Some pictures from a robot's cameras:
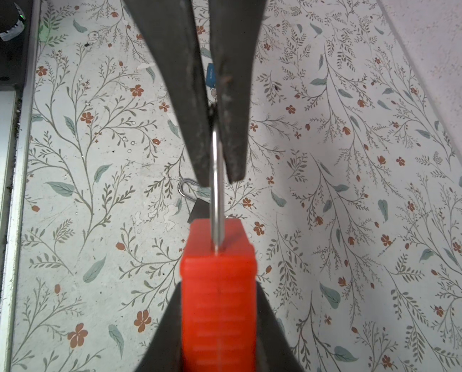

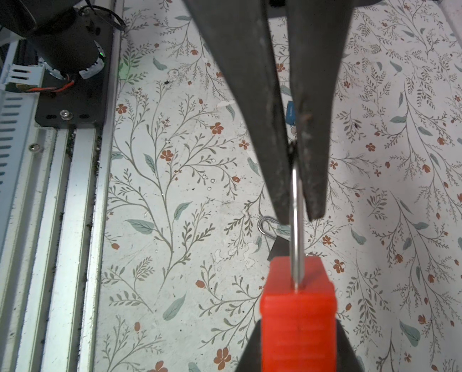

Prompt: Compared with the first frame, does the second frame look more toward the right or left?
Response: left

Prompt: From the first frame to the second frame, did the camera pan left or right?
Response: left

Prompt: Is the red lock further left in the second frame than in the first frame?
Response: no

